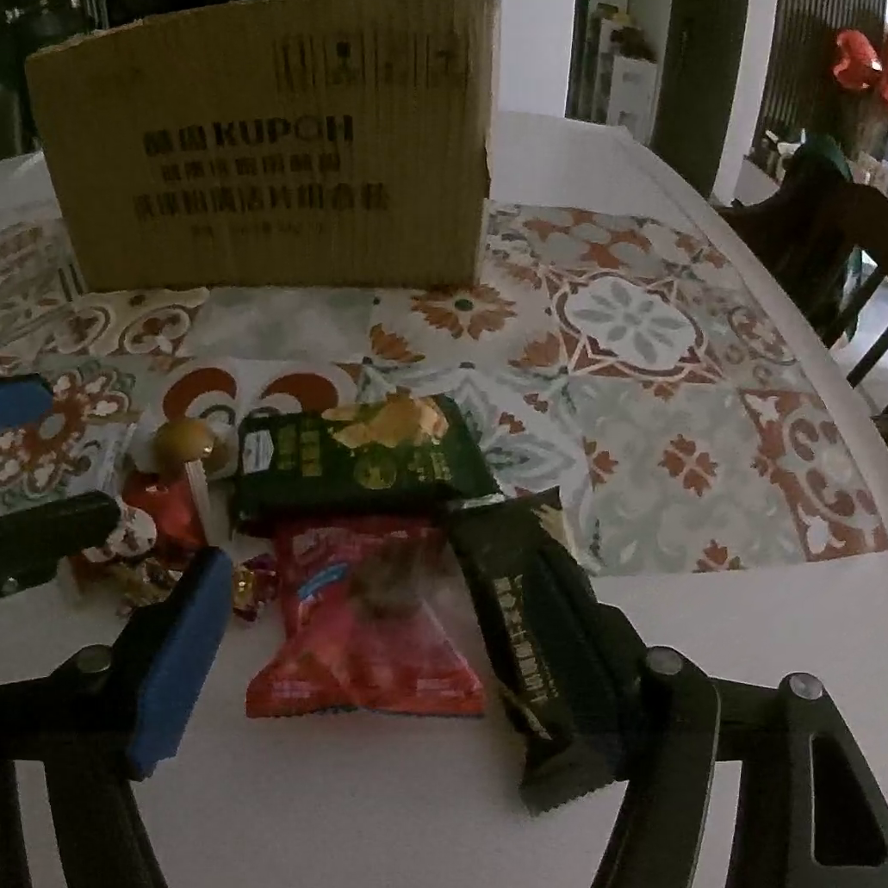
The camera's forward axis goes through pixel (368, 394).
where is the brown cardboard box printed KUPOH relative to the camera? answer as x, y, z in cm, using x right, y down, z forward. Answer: [-3.7, -12.0, 21.3]
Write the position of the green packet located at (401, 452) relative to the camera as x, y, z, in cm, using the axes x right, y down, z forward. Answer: [0.8, 1.4, 17.7]
